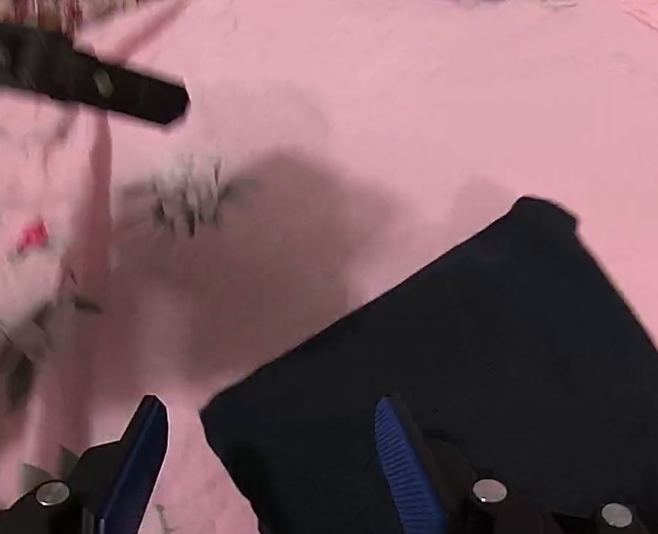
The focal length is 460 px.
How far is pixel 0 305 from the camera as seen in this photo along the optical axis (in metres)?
0.233

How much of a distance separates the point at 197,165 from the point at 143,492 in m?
0.245

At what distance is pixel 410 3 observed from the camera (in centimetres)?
40.4

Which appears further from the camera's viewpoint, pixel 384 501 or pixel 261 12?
pixel 261 12

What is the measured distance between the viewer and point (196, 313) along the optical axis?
0.230 meters

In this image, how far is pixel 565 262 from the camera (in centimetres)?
21.2

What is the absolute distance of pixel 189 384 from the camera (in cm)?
20.8

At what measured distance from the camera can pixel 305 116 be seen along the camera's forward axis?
0.315 m

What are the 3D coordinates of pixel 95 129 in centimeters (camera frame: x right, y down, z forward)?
(-19.4, -12.0, 33.8)

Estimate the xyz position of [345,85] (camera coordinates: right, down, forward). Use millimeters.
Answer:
(15, -139, 332)

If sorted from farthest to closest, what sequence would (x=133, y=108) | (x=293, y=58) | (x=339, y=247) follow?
(x=293, y=58) > (x=339, y=247) > (x=133, y=108)

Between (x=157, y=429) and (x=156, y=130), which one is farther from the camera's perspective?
(x=156, y=130)

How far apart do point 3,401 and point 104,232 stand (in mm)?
125

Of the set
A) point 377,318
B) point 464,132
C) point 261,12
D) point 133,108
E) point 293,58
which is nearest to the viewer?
point 133,108

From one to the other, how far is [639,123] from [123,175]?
15.39 inches

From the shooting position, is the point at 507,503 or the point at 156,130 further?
the point at 156,130

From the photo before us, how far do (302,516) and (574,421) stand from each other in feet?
0.384

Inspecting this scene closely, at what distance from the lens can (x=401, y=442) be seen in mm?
92

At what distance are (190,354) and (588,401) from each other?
189 mm

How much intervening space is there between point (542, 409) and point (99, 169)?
1.057ft

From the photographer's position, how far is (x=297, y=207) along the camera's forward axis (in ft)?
0.872

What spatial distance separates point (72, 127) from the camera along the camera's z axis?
345 millimetres

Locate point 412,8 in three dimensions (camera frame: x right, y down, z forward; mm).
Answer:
(89, -255, 397)
